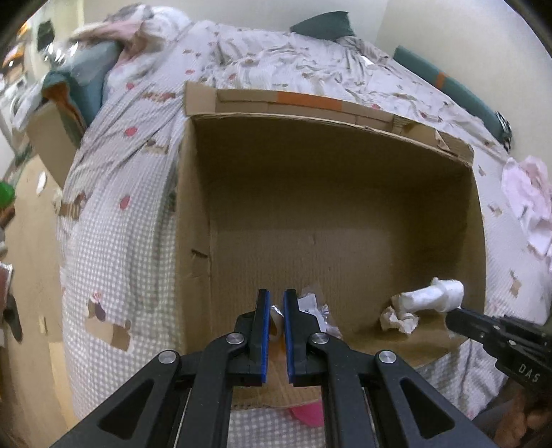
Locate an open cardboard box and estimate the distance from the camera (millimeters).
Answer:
(350, 194), 244 millimeters

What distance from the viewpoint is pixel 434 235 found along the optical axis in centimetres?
23.3

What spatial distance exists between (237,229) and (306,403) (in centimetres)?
16.5

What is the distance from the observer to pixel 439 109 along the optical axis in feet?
2.316

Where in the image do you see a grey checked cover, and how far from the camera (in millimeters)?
[111,216], 233 millimeters

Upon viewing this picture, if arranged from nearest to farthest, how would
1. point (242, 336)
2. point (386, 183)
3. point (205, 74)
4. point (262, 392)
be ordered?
point (242, 336) → point (262, 392) → point (386, 183) → point (205, 74)

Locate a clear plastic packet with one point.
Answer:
[314,309]

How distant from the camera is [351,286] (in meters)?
0.221

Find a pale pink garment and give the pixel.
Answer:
[532, 205]

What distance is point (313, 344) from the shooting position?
72 millimetres

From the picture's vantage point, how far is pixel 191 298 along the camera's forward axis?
12.4 cm

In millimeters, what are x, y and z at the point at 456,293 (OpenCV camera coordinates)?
(141, 51, 123)

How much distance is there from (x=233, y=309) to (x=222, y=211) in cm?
9.7

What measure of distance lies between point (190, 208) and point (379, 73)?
46.22 inches

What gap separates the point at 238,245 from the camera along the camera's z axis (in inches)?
8.40

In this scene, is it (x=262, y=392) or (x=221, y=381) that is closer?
(x=221, y=381)

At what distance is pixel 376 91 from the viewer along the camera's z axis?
0.623 metres

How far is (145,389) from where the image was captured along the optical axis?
0.047 meters

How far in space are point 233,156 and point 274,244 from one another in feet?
0.309

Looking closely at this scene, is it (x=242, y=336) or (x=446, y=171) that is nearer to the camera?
(x=242, y=336)

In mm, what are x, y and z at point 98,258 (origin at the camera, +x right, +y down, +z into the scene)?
(-217, 38, 201)
